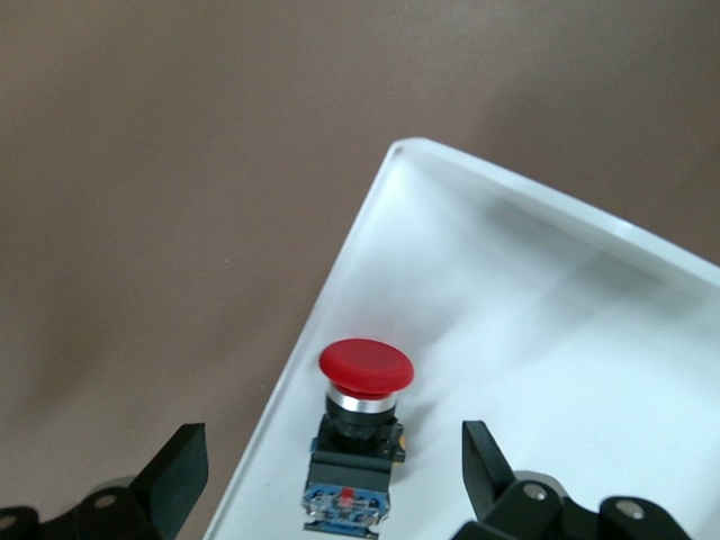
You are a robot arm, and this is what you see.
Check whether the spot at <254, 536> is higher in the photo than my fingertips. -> no
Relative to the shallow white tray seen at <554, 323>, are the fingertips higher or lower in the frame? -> lower
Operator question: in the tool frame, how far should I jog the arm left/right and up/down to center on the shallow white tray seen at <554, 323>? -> 9.3 cm to the right, 3.5 cm up
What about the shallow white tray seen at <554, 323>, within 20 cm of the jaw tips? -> yes
